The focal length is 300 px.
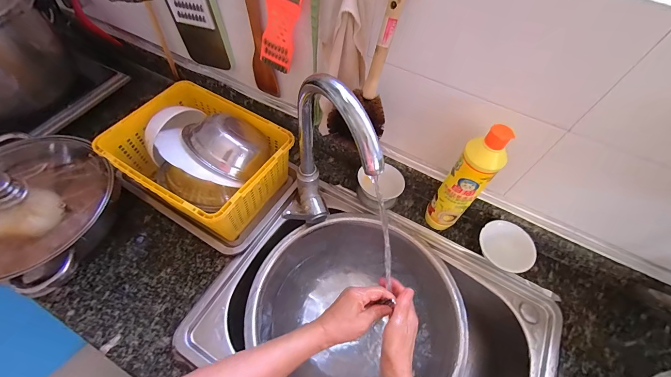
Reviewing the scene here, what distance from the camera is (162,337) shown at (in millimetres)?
462

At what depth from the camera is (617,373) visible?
1.530 ft

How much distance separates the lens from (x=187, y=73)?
0.738m

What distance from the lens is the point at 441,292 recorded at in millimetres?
531

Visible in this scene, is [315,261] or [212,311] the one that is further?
[315,261]

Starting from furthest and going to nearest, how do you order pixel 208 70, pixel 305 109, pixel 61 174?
pixel 208 70
pixel 61 174
pixel 305 109

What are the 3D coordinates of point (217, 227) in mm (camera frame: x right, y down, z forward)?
(-194, 64, 493)

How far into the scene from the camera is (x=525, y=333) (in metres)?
0.498

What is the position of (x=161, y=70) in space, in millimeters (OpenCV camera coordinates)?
(-469, -316, 807)

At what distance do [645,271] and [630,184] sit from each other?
14.6 centimetres

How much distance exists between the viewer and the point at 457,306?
0.500 meters

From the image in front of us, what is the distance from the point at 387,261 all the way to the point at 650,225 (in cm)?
41.7

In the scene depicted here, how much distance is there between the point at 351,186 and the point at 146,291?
0.414m

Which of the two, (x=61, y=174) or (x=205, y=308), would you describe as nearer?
(x=205, y=308)

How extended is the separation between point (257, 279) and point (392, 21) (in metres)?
0.437

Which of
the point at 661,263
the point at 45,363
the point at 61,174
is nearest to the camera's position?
the point at 661,263

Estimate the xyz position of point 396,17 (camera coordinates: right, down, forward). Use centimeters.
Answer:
(7.7, -21.6, 37.7)

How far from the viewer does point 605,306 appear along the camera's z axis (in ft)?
1.712

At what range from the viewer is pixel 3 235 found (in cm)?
46.2

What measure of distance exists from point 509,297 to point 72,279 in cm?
74.1

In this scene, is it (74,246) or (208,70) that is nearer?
(74,246)

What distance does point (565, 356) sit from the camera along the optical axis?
1.579 feet

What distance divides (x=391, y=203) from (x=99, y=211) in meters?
0.507
